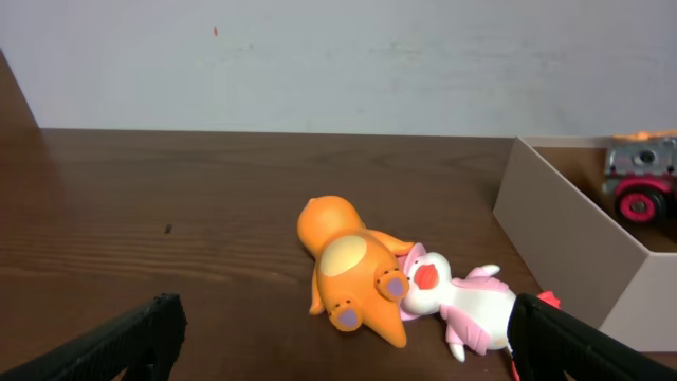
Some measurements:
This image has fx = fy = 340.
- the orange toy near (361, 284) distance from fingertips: 0.153m
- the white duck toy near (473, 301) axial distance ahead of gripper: 0.123m
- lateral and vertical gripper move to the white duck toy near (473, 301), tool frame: right by 0.099m, then down by 0.115m
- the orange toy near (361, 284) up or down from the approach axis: down
